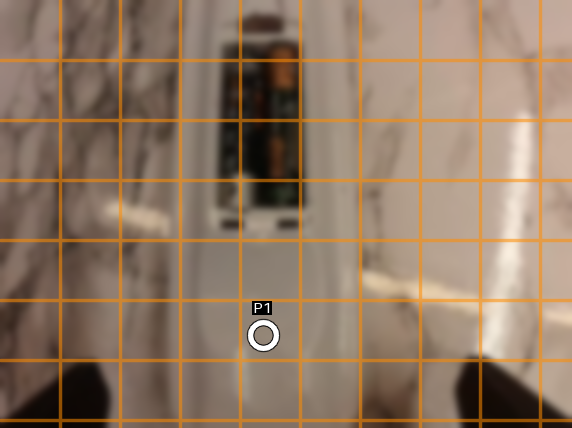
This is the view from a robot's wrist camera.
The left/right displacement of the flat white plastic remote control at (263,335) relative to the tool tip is 0.004 m left.
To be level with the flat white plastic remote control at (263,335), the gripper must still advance 0.009 m.
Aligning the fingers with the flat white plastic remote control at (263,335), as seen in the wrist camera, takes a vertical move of 0.010 m up.
